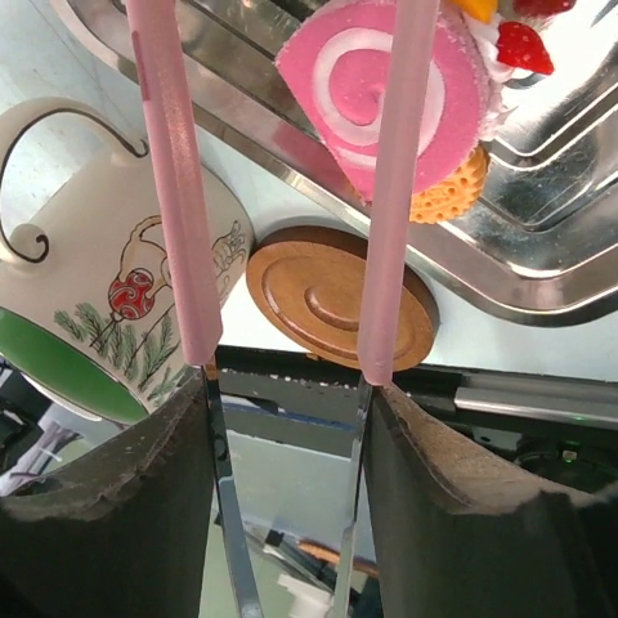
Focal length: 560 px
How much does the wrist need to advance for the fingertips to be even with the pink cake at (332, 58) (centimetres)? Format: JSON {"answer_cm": 6.7}
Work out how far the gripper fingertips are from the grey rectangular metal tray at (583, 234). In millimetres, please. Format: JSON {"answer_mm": 135}
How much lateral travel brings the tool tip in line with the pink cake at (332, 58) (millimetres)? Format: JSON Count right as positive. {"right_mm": 12}
